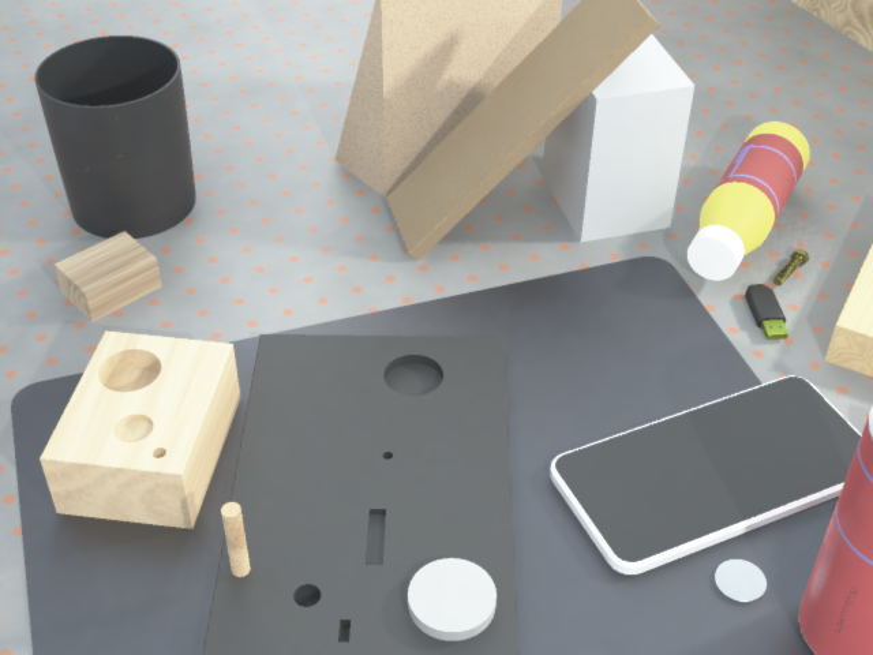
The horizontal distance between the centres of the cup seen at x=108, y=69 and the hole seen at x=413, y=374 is 249 millimetres.
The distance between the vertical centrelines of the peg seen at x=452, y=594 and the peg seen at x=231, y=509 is 98 millimetres.
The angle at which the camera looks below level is 42°.
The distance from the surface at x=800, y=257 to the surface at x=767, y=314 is 64 millimetres.
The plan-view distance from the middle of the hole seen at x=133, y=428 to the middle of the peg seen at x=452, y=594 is 170 millimetres.
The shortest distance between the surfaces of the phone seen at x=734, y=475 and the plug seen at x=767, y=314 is 34 millimetres.
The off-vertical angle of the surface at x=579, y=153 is 0°.
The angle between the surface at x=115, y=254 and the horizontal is 0°.
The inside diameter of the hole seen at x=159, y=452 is 7 millimetres.
